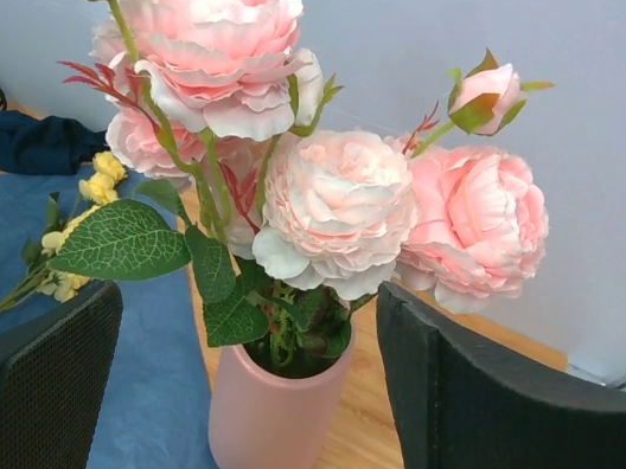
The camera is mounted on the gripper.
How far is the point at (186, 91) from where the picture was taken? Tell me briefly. The range from the camera to the point at (186, 91) is 15.6 cm.
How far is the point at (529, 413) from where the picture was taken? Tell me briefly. The range from the camera to the point at (529, 413) is 6.6 cm.
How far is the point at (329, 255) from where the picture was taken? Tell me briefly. The range from the camera to the point at (329, 255) is 20.5 cm.
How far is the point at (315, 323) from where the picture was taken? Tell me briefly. The range from the camera to the point at (315, 323) is 31.2 cm.
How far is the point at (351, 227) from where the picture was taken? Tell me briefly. The range from the camera to the point at (351, 227) is 19.9 cm.
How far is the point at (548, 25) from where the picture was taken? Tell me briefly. The range from the camera to the point at (548, 25) is 41.3 cm.
